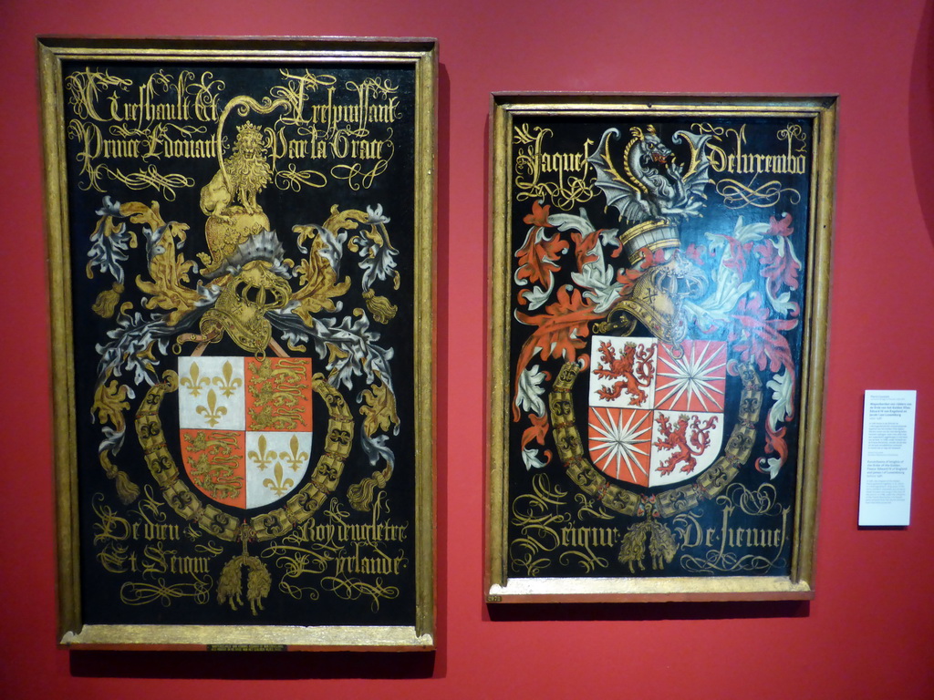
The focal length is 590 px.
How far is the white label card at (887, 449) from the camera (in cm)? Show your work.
Opposite edges: (890, 390), (884, 526)
Physical size: about 33.0 cm
Size in pixels = sqrt((890 - 884)^2 + (526 - 390)^2) = 136 px
Distance from the camera = focal length * physical size / size in pixels = 590 * 33.0 / 136 = 143.2 cm
